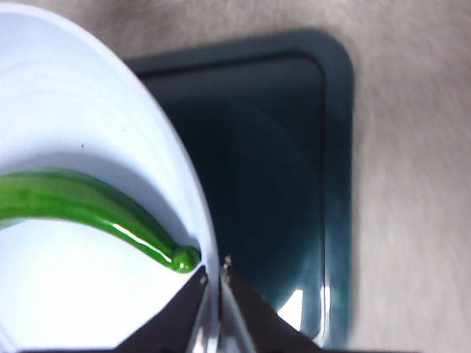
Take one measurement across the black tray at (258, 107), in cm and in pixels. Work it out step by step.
Actual span ≈ 13.7 cm
Edges: (235, 42), (280, 305)
Span in pixels = sqrt((280 - 235)^2 + (305 - 42)^2) = 267 px
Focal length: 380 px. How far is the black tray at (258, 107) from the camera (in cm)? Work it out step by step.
Depth = focal length * actual span / span in pixels = 380 * 13.7 / 267 = 19.5 cm
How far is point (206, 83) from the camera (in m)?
0.206
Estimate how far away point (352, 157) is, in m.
0.181
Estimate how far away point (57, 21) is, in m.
0.131
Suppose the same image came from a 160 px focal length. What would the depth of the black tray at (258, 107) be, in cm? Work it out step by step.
Depth = focal length * actual span / span in pixels = 160 * 13.7 / 267 = 8.2 cm
